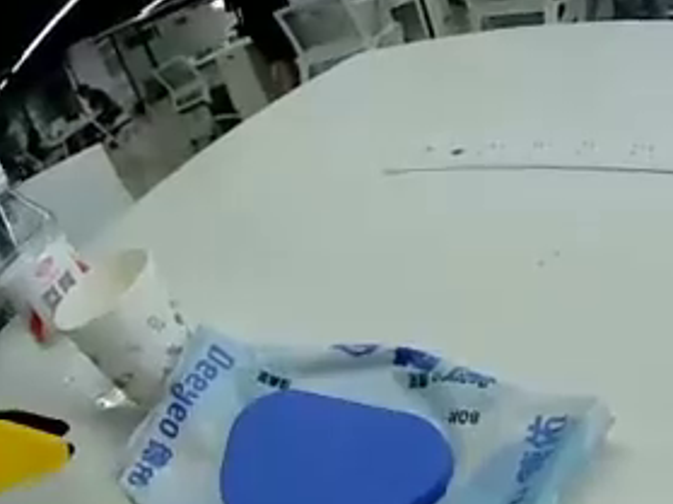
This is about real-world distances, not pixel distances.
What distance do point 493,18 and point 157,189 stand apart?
7.564 feet

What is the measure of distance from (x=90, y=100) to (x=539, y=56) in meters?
5.78

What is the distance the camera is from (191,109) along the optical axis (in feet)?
15.45

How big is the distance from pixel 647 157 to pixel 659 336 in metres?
0.19

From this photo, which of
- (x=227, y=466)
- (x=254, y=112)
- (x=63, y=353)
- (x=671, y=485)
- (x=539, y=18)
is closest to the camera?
(x=671, y=485)

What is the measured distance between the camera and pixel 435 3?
11.283 feet

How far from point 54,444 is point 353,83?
2.490 feet

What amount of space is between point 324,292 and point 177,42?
19.385ft

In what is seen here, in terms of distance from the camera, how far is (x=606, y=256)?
0.25 meters

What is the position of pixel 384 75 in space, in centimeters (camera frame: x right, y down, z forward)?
(6.8, -28.5, 78.6)

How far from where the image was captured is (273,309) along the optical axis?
0.33 metres

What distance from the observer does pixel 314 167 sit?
52.2cm

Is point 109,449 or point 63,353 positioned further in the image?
point 63,353

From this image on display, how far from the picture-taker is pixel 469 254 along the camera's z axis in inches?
11.56

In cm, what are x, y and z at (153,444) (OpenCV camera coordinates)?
(-9.9, 9.5, 24.0)

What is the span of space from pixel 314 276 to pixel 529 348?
6.38 inches

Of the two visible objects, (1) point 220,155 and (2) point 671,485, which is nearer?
(2) point 671,485

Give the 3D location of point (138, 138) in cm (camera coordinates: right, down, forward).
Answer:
(-222.2, -130.5, 530.4)

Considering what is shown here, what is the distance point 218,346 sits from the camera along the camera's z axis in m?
0.27

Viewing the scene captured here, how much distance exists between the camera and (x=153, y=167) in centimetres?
468.9

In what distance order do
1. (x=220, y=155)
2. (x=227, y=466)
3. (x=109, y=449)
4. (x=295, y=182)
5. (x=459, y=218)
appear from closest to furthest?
(x=227, y=466) → (x=109, y=449) → (x=459, y=218) → (x=295, y=182) → (x=220, y=155)

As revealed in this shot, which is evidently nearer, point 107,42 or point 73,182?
point 73,182

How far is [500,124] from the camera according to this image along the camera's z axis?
452 millimetres
